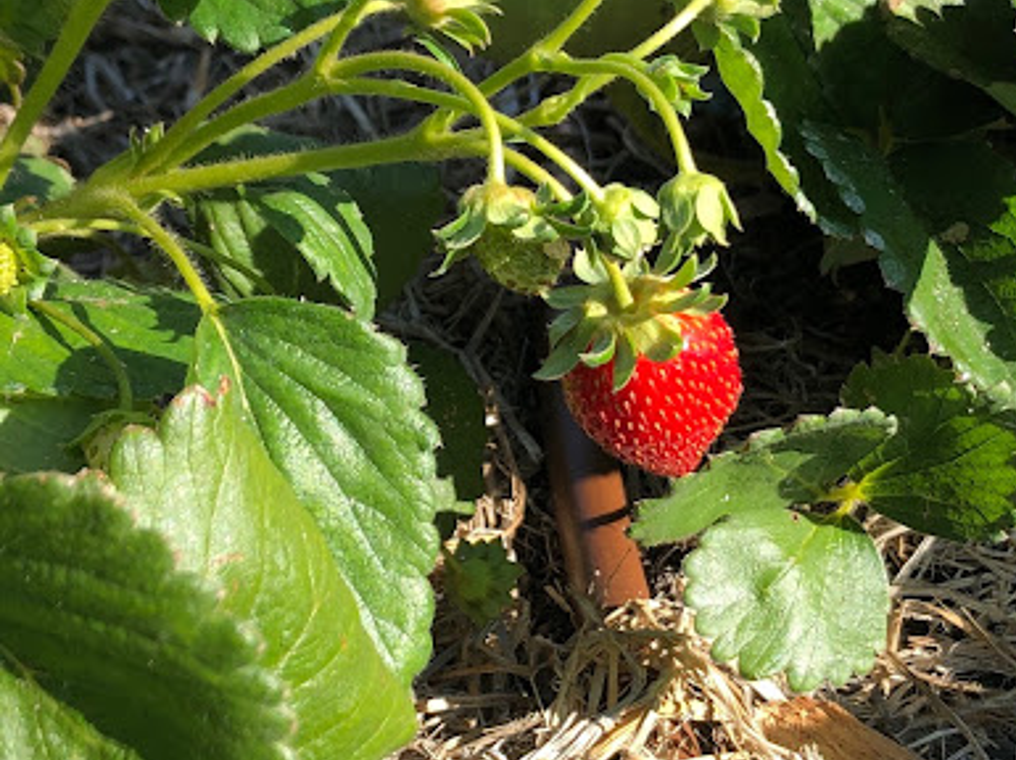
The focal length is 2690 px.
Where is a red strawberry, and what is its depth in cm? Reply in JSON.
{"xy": [663, 399], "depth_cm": 41.3}
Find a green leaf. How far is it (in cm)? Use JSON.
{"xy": [275, 602], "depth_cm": 36.7}
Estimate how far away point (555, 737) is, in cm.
44.9
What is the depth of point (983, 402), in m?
0.428
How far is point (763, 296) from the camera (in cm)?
52.3
